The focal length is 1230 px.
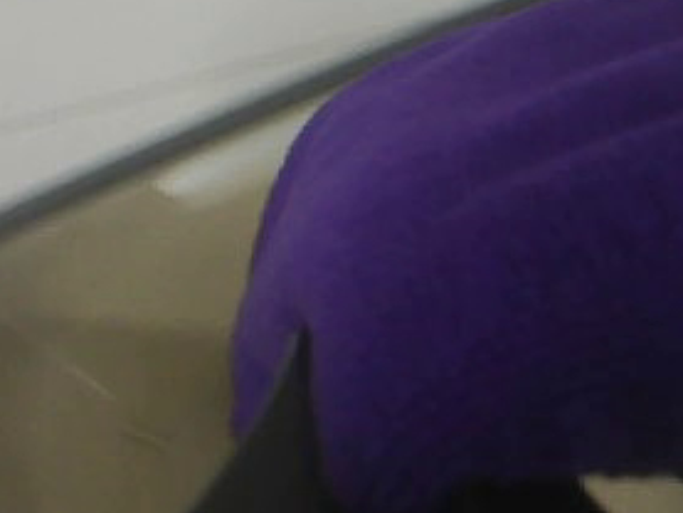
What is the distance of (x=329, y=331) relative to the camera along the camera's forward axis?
0.106 meters

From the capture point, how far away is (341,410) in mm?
99

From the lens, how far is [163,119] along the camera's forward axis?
22.75 inches

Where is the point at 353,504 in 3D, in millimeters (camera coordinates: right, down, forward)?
(1, 19, 98)

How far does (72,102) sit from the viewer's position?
0.580 m

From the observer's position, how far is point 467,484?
0.296 ft

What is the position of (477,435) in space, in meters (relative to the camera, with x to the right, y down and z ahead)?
(0.010, 0.013, 0.095)

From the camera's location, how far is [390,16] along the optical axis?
0.581 m

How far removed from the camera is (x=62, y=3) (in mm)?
593

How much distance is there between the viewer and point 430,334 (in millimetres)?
98

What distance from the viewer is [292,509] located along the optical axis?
0.086 m

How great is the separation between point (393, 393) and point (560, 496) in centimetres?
1.5

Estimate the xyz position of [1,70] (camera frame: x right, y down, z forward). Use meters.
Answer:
(-0.162, -0.089, 0.588)
